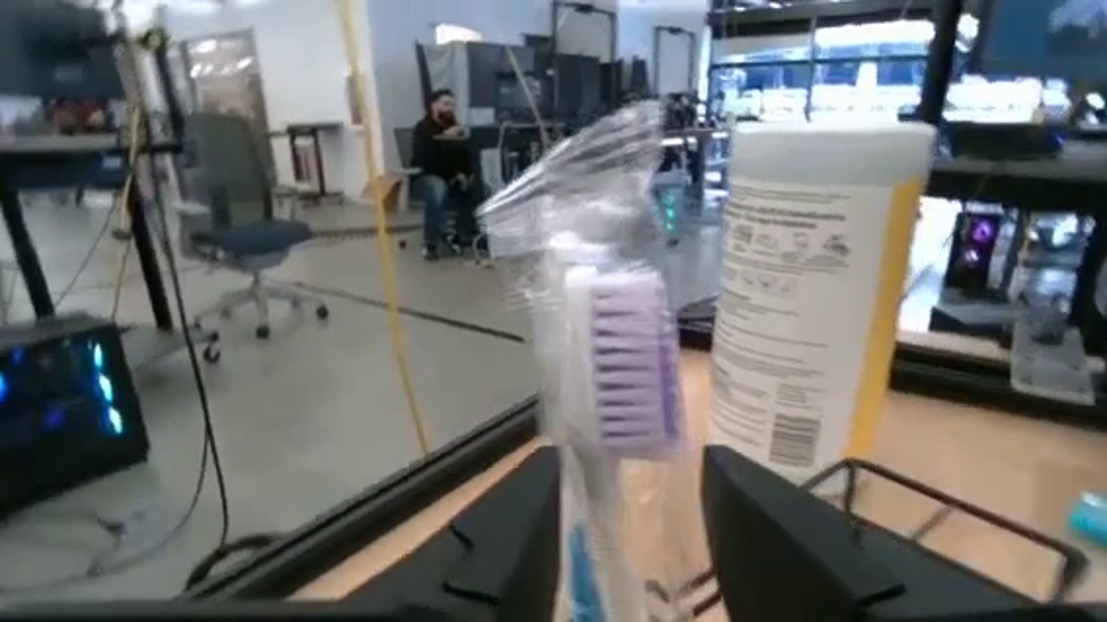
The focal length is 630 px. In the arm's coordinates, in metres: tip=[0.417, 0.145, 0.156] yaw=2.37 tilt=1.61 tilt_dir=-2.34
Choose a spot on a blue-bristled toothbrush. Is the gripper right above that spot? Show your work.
Blue-bristled toothbrush: pixel (618, 418)
Spot straight below the gripper: (628, 467)
Gap right in the picture ≈ -0.001 m
Gap up in the picture ≈ -0.003 m
Picture right, in the arm's axes = (cos(yaw), sin(yaw)) = (cos(2.37), sin(2.37)) = (-0.717, 0.697)
Picture up, in the arm's axes = (-sin(yaw), cos(yaw)) = (-0.697, -0.717)
Move = gap right × picture right + gap up × picture up = -0.001 × (-0.717, 0.697) + (-0.003) × (-0.697, -0.717) = (0.003, 0.001) m
New position = tip + move = (0.417, 0.145) + (0.003, 0.001) = (0.420, 0.146) m
Distance to move = √(0.003² + 0.001²) = 0.003 m
Lined up (within 0.02 m)? 0.003 < 0.02, so yes
